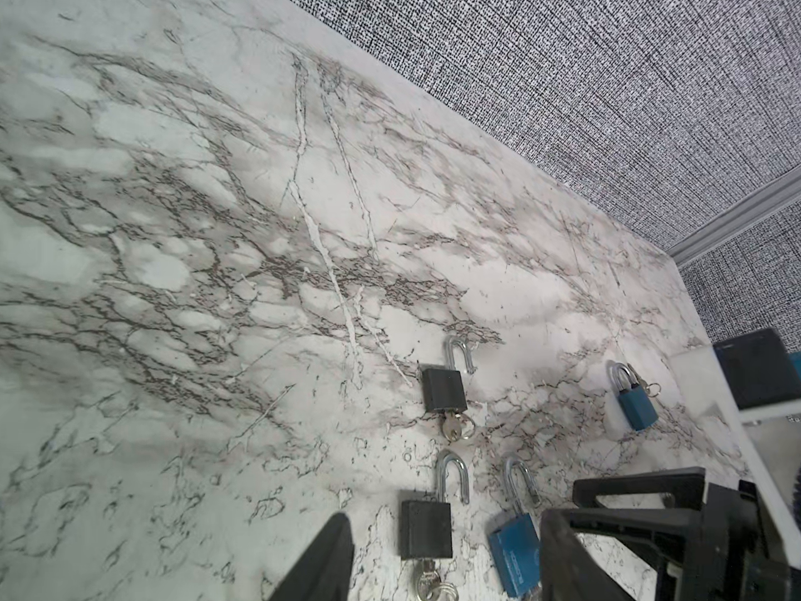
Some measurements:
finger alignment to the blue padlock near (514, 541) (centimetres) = right 4.8, down 14.0
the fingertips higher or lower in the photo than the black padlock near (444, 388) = lower
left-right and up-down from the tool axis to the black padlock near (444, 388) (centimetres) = right 0.4, down 7.4
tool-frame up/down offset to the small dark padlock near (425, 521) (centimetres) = down 10.7
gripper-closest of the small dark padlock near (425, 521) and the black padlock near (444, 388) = small dark padlock
